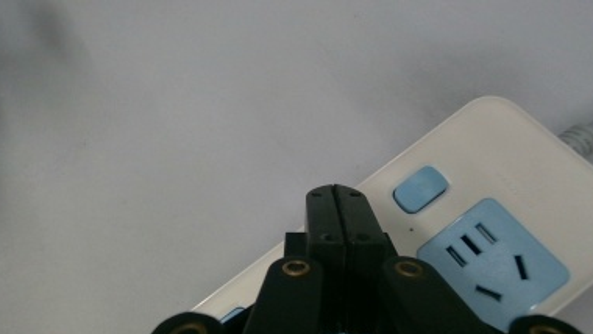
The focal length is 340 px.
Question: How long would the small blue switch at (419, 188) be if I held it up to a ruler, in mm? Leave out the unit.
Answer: 19

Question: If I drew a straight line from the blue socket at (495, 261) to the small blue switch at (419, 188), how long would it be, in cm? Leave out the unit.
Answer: 3.4

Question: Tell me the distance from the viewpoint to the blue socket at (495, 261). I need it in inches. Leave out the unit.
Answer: 4.3

